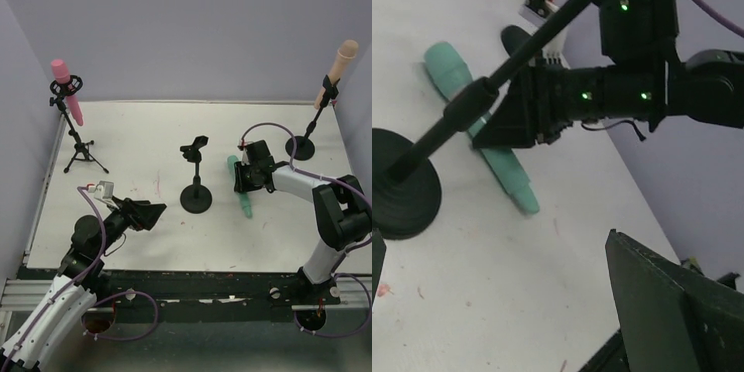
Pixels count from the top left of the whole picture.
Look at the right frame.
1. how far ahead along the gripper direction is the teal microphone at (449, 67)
0.329 metres.
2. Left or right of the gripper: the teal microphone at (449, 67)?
Left.
